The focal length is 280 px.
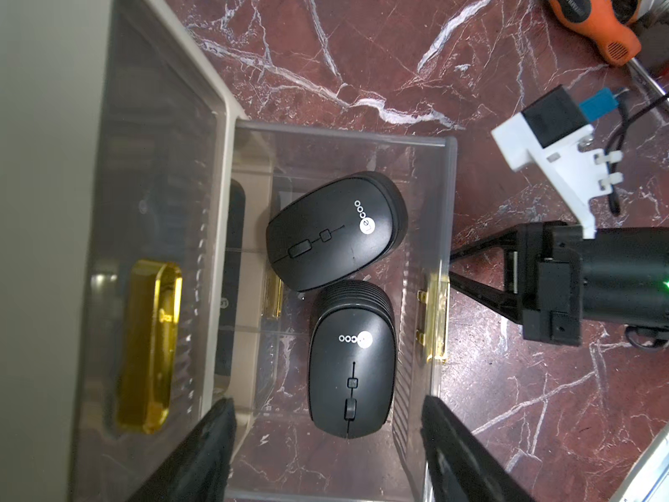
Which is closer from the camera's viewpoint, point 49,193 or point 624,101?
point 49,193

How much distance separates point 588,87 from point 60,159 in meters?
0.406

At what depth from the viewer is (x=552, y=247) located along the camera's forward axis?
16.5 centimetres

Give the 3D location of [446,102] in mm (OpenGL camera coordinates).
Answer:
(115, 142, -290)

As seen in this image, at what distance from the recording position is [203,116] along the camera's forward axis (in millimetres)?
121

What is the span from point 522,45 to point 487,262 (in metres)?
0.208

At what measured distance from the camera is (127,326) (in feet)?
0.270

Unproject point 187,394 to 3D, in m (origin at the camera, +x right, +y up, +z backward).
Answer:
(-0.065, -0.059, -0.122)

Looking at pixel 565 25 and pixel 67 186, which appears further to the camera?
pixel 565 25

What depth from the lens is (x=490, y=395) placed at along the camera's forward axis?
283 mm

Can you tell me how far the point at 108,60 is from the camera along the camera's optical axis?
0.070 metres

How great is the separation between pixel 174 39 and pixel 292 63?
0.239 meters

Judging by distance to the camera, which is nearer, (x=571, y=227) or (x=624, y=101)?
(x=571, y=227)

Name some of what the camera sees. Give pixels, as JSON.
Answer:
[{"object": "clear drawer", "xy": [343, 130]}]

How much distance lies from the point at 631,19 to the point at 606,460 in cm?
38.7

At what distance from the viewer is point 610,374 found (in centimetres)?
27.8

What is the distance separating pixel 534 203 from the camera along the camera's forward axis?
0.284m

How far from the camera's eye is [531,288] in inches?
7.59
